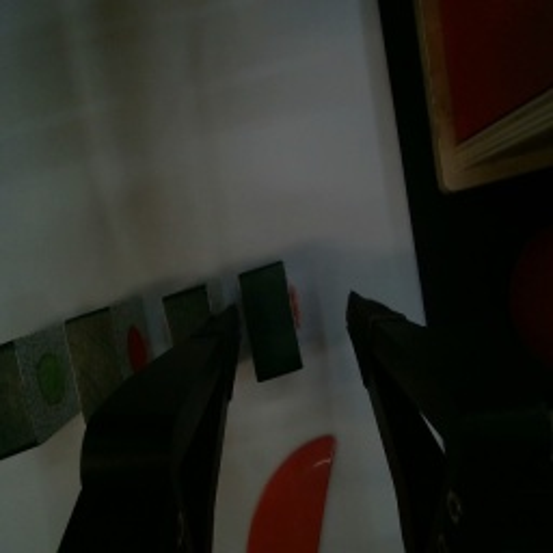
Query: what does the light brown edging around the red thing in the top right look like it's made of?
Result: it looks like it's made of wood.
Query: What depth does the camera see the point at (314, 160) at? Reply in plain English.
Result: I'd estimate 17.9 cm.
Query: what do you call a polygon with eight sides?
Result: a polygon with eight sides is called an octagon.
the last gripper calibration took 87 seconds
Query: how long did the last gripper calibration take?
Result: 87 seconds
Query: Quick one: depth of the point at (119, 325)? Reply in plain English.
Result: That's 15.5 cm.
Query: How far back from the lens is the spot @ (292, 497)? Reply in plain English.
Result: Roughly 18.2 cm.
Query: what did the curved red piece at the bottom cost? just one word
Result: unknown
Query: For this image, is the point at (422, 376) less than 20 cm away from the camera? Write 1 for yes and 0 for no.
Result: 1
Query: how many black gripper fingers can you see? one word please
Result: two
